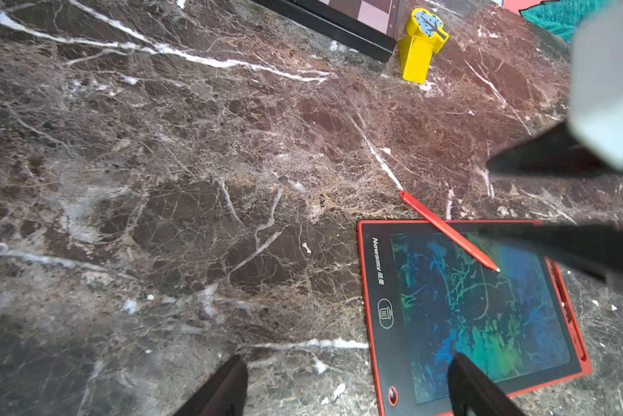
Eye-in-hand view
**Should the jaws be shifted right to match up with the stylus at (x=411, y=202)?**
Yes

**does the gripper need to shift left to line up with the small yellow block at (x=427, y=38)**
No

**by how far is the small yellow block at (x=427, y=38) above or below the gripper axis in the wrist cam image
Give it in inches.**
Up: 5.1 inches

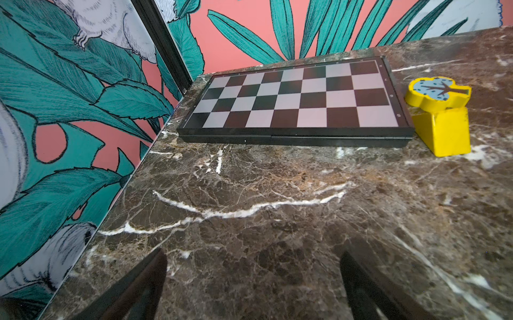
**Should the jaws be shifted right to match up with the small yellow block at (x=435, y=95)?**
Yes

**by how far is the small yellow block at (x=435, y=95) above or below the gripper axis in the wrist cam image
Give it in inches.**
Up: 2.1 inches

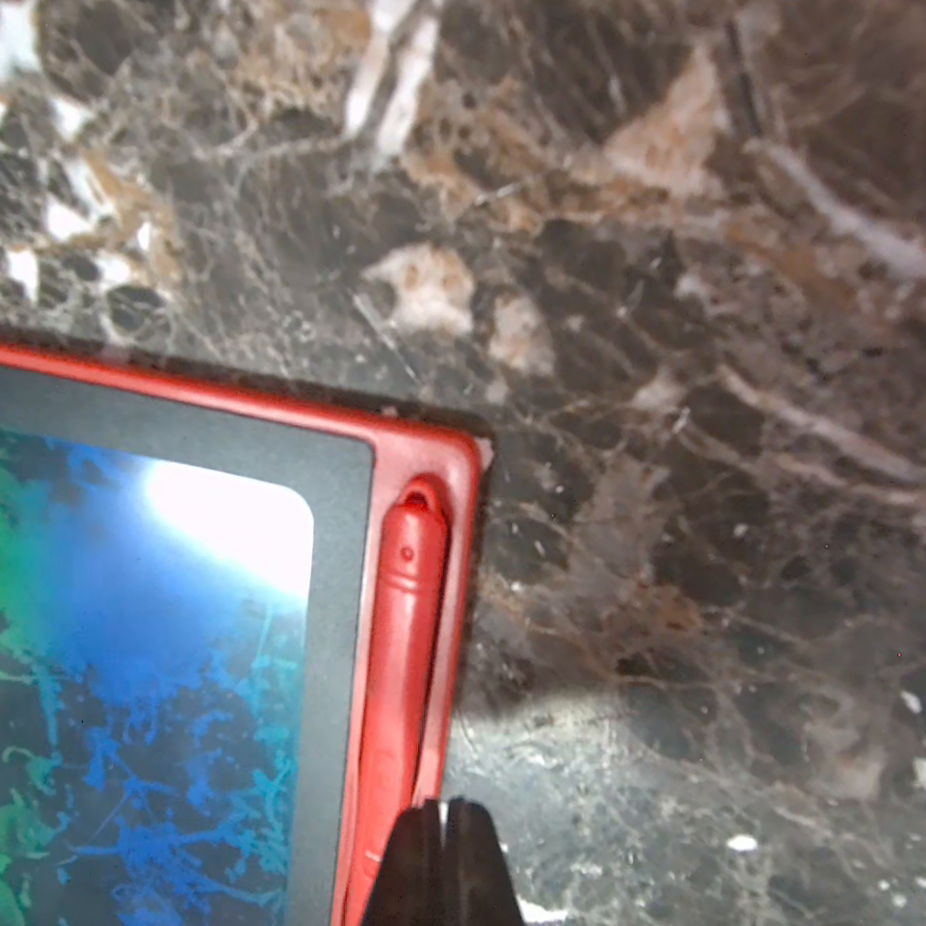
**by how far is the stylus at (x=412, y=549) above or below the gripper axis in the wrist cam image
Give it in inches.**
Up: 1.4 inches

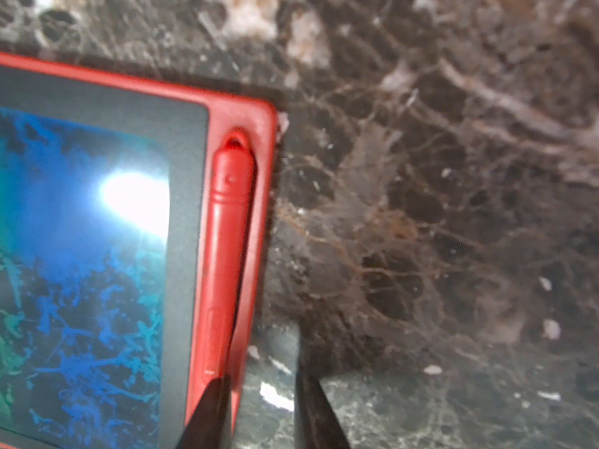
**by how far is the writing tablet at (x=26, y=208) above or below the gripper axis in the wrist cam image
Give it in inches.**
Up: 1.7 inches

